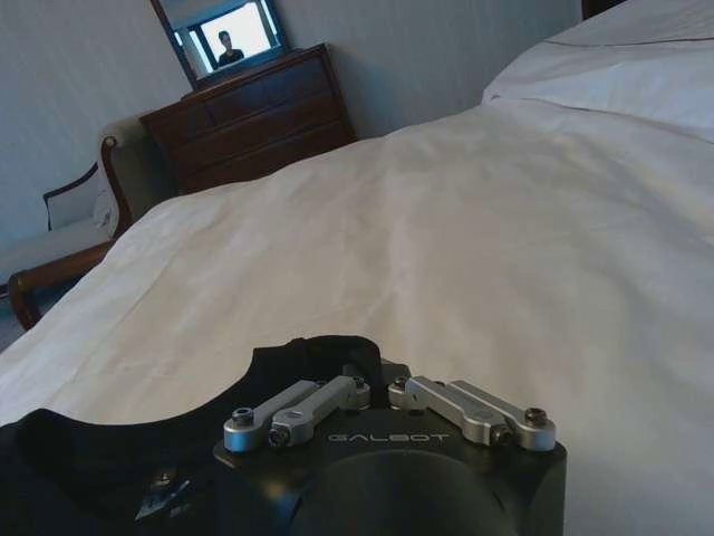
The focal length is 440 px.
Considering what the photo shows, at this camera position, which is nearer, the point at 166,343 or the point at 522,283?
the point at 522,283

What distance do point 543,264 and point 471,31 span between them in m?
2.873

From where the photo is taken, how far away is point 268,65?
7.911 ft

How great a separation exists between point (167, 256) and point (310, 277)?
0.383 metres

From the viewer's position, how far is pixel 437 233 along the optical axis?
504 mm

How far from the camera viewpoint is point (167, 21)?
2687mm

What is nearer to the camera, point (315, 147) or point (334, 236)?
point (334, 236)

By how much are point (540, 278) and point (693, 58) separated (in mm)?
398

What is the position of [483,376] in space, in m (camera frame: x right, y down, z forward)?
(0.093, 0.075, 0.307)

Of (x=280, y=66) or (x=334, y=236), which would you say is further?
(x=280, y=66)

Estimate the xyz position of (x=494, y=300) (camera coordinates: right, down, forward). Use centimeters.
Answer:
(12.0, 2.6, 36.8)

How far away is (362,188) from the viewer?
2.522ft

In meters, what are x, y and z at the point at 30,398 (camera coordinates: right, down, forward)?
(-0.374, 0.149, 0.502)

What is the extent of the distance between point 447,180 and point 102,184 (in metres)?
2.715

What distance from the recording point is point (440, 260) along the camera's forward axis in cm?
45.3

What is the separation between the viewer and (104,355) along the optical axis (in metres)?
0.523

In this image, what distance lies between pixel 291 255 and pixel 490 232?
0.275 m

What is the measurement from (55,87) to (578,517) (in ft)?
12.023

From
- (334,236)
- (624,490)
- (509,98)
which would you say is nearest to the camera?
(624,490)

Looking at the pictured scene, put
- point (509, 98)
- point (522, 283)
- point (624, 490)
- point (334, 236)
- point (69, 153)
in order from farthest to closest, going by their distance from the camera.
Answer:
1. point (69, 153)
2. point (509, 98)
3. point (334, 236)
4. point (522, 283)
5. point (624, 490)

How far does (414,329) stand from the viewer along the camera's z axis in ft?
1.236

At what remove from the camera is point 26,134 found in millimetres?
3040

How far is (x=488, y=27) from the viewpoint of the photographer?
274.7 centimetres
